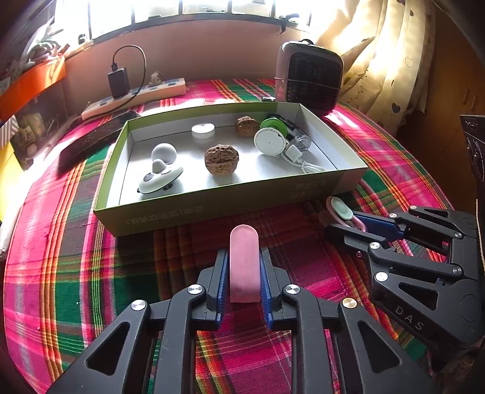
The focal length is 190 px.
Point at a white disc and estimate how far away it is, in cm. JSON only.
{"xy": [203, 131], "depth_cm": 19.4}
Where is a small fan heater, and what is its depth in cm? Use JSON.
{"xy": [309, 82], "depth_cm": 23.9}
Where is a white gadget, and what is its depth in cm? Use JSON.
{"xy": [161, 173], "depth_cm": 14.3}
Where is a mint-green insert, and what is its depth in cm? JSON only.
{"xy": [342, 208], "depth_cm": 13.4}
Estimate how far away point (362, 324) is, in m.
0.052
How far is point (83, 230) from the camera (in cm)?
12.9
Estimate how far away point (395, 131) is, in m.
0.647
